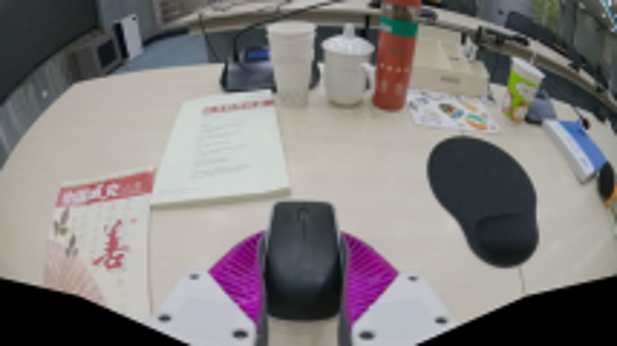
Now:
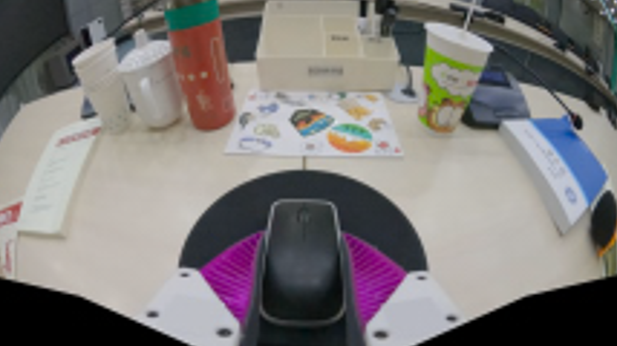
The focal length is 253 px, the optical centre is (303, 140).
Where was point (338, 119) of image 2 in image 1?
[466, 111]
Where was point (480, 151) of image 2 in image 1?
[535, 135]
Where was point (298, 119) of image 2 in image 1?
[445, 109]
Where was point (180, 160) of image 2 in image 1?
[384, 128]
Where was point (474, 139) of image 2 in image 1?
[530, 129]
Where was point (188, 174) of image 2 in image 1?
[399, 137]
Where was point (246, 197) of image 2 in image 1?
[447, 149]
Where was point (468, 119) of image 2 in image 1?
[527, 117]
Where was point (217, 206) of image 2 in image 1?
[435, 153]
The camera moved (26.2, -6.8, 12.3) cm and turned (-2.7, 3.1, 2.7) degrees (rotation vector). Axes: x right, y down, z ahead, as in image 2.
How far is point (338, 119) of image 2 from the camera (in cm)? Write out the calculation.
Match in image 1: (466, 111)
Lens distortion: too large to triangulate
Depth ≈ 33.7 cm
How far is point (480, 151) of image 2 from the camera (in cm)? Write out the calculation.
Match in image 1: (535, 135)
Lens distortion: too large to triangulate
Depth ≈ 28.4 cm
